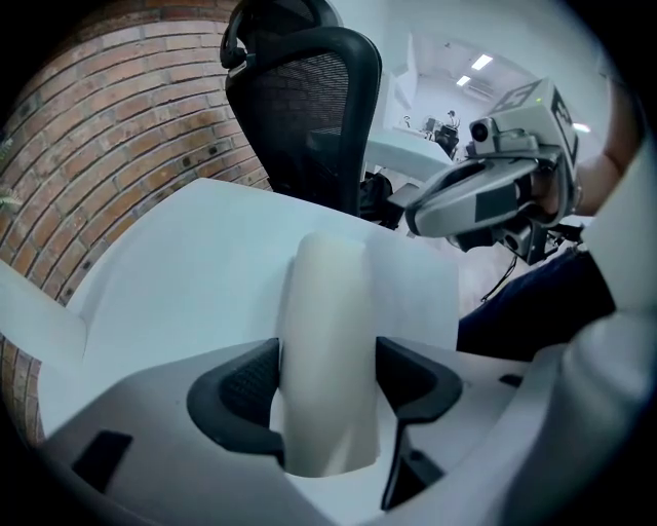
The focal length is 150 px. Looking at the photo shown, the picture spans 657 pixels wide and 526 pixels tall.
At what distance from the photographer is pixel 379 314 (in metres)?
0.127

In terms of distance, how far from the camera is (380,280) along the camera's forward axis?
14.9 cm

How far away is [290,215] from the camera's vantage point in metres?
0.214

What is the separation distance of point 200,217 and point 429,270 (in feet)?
1.137

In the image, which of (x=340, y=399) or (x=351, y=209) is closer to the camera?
(x=340, y=399)

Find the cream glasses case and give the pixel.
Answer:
(326, 307)

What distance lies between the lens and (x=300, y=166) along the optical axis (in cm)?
37.7

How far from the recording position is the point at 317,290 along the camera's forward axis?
0.100 m

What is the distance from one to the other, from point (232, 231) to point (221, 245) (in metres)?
0.026

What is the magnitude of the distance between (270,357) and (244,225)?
184 mm

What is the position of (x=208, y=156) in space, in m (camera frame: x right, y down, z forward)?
(-0.436, -0.389, 0.415)

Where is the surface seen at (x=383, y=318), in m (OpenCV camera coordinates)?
(0.046, 0.048, 0.124)

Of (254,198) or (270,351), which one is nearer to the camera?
(270,351)

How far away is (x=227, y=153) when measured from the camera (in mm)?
474

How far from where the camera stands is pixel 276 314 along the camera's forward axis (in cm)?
12.8

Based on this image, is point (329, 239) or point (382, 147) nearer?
point (329, 239)

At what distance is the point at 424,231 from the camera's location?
0.301 feet

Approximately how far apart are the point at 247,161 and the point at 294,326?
2.516 ft
